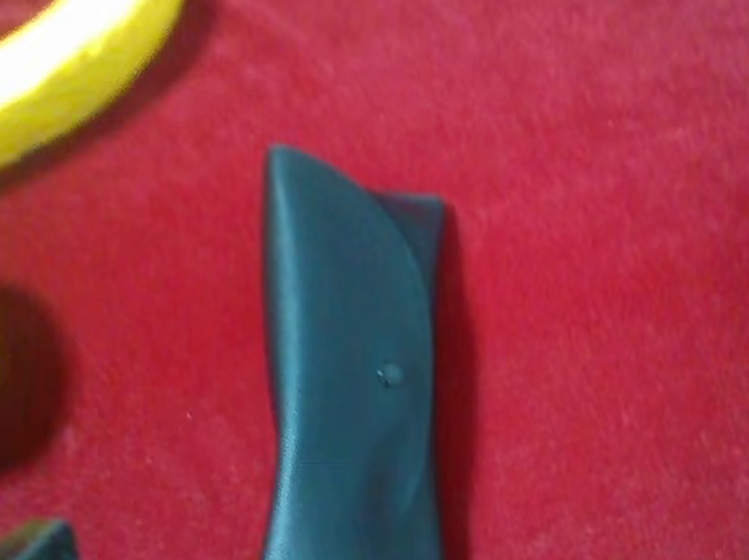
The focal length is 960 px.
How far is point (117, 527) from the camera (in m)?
0.361
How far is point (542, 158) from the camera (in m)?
0.392
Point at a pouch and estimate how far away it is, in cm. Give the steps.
Pixel: (358, 404)
Edge pixels: (272, 393), (433, 400)
Size in the image = √((433 − 272)² + (400 − 393)²) = 161 px
Actual size ≈ 5.8 cm
Depth = focal length × actual size / size in the image = 960 × 5.8 / 161 = 34.6 cm
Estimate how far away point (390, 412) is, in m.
0.337
